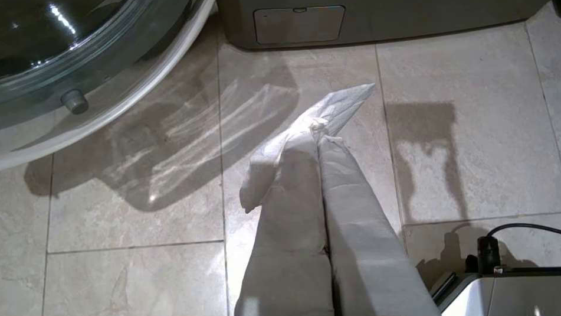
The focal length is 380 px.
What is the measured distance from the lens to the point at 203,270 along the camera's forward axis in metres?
0.713

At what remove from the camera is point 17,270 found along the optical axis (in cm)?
71.1

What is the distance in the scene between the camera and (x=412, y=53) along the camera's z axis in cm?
82.6

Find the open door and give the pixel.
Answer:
(51, 35)

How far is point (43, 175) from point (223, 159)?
36.1 centimetres

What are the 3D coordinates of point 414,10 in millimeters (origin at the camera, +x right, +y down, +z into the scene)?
(254, -279, 725)

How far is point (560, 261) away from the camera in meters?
0.714

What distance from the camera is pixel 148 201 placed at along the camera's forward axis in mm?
746

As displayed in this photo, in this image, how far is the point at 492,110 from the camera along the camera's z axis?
0.792 m

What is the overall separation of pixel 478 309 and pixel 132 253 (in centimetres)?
58.5

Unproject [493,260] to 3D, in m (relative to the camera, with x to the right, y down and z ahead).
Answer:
(0.283, 0.136, 0.502)

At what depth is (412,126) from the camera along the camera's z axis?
785 mm

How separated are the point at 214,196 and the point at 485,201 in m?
0.533

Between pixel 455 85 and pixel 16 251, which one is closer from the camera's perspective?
pixel 16 251

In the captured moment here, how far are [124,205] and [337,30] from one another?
0.544 m

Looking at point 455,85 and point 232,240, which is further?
point 455,85

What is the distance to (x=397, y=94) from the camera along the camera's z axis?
31.62 inches
